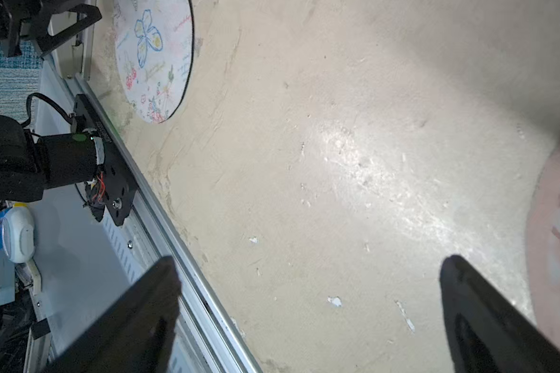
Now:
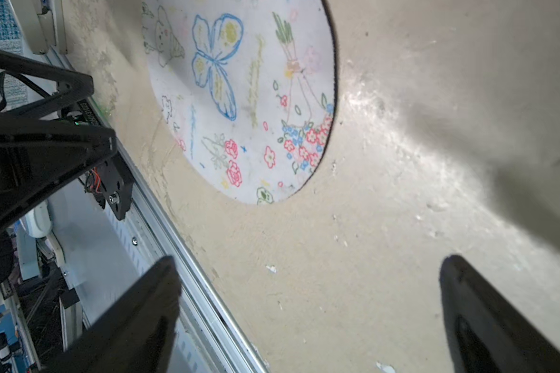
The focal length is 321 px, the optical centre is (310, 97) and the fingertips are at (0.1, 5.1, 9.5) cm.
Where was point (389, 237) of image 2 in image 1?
[336, 192]
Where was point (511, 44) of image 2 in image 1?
[398, 60]
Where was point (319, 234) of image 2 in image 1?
[290, 201]
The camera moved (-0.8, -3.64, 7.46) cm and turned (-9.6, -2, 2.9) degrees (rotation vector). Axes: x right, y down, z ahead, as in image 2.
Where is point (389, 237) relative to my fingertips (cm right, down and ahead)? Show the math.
In image 1: (336, 192)
Lens distortion: small
With the camera's turn undone = (336, 192) rotated by (9.6, 2, -2.9) degrees = (350, 134)
Parallax in y = 134 − 237 = -103 px
Pixels from centre = 134 − 97 = 37 px
Depth = (focal length × move down − pixels from centre × move ahead) / parallax = (321 × (-3.64) − 37 × 7.46) / (-103) = (-1168.44 − 276.02) / (-103) = -1444.46 / (-103) = 14.0 cm
Right of the camera ≈ 3.5 cm
Down from the camera ≈ 5.8 cm
Offset = (right, down, depth) − fingertips = (3.5, 5.8, 14.0) − (0.1, 5.1, 9.5) = (3.4, 0.7, 4.5) cm
Between the fingers? no
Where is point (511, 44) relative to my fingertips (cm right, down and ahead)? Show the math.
In image 1: (398, 60)
Lens distortion: small
With the camera's turn undone = (398, 60) rotated by (9.6, 2, -2.9) degrees = (410, -2)
Parallax in x = 410 − 511 = -101 px
Pixels from centre = 410 − 310 = 100 px
Depth = (focal length × move right − pixels from centre × move ahead) / parallax = (321 × (-0.8) − 100 × 7.46) / (-101) = (-256.8 − 746) / (-101) = -1002.8 / (-101) = 9.9 cm
Right of the camera = (x − centre x) × depth / focal length = (511 − 310) × 9.9 / 321 = 6.2 cm
Down from the camera = (y − centre y) × depth / focal length = (44 − 97) × 9.9 / 321 = -1.6 cm
Offset = (right, down, depth) − fingertips = (6.2, -1.6, 9.9) − (0.1, 5.1, 9.5) = (6.1, -6.7, 0.4) cm
Between the fingers? no
